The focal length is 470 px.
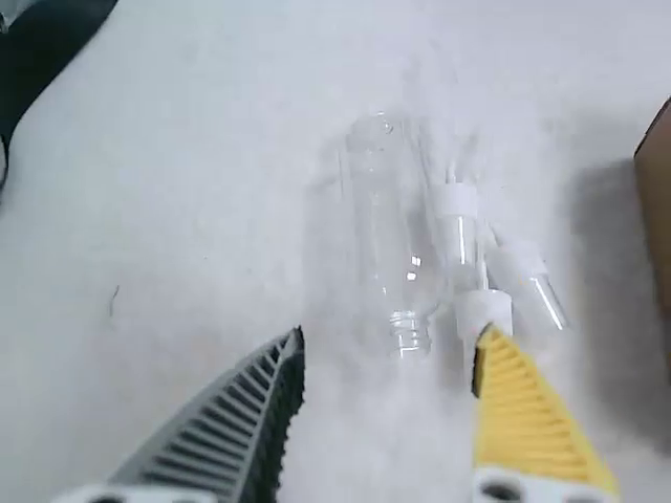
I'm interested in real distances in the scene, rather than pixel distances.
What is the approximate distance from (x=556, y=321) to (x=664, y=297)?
4.9cm

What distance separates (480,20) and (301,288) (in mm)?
232

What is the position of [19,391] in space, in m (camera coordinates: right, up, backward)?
(-0.143, -0.063, -0.214)

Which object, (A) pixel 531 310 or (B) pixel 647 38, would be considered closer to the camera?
(A) pixel 531 310

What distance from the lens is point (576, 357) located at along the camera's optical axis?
20.3 cm

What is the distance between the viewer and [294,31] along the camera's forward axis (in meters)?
0.34

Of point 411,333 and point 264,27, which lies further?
point 264,27

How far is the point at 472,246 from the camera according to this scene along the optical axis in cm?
23.2

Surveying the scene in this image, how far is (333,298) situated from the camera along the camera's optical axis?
0.739 feet

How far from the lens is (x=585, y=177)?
0.25 m

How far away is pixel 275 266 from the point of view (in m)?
0.24

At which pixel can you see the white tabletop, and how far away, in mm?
(158, 210), 261 mm

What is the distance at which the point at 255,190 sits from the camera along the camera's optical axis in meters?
0.26

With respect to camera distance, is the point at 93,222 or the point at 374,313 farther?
the point at 93,222

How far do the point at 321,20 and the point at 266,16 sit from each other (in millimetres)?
41

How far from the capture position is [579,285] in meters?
0.22

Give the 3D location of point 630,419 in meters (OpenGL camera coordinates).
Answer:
(0.117, -0.067, -0.188)

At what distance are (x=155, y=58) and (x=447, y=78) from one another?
0.655ft
